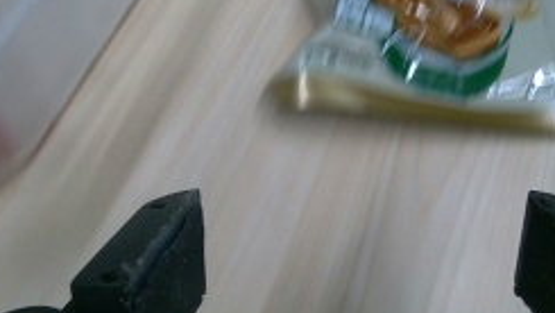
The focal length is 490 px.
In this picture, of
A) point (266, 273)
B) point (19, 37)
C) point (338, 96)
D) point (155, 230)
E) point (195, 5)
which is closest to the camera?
point (155, 230)

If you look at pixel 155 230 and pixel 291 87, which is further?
pixel 291 87

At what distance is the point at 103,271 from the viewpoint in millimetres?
69

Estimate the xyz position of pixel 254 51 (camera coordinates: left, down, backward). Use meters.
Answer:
(0.008, -0.039, -0.186)

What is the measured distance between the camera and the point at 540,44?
19.4cm

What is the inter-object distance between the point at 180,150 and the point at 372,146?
6.5 cm

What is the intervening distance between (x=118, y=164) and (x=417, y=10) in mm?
119

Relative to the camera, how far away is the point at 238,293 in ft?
0.472

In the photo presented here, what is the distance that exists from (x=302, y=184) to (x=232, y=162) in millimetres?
24

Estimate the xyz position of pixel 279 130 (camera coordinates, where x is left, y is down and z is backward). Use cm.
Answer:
(-0.1, -0.9, -17.1)

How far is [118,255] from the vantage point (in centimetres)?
7.4

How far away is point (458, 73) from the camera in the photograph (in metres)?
0.175

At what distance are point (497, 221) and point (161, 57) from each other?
13.0 cm

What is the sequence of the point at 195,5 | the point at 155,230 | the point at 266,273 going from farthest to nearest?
the point at 195,5
the point at 266,273
the point at 155,230

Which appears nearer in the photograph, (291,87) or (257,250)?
(257,250)

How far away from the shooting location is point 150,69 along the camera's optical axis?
180 millimetres

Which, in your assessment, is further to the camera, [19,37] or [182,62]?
[182,62]

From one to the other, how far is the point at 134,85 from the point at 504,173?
0.132 meters

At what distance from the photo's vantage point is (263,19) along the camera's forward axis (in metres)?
0.193

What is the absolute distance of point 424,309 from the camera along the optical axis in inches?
5.65

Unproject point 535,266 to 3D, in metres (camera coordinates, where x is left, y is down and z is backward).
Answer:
(-0.048, 0.020, -0.086)

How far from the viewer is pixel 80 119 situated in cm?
16.9

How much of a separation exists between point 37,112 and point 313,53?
0.290 ft
